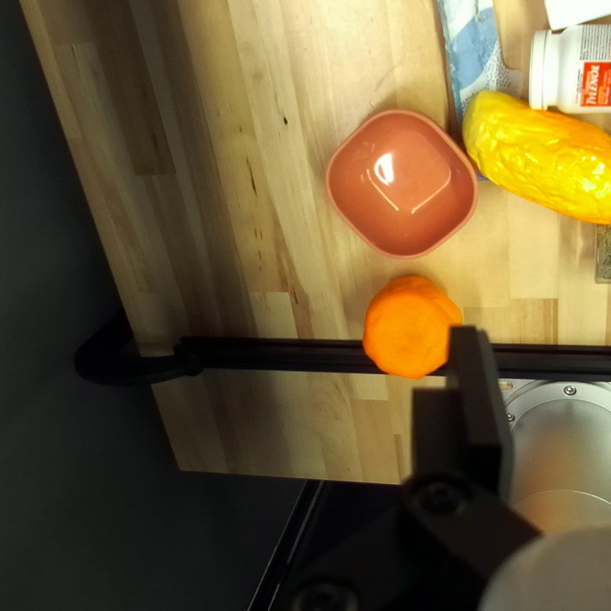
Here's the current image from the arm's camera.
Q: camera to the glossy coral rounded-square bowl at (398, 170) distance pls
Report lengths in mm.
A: 514 mm
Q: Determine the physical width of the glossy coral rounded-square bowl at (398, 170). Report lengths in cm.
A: 9.2 cm
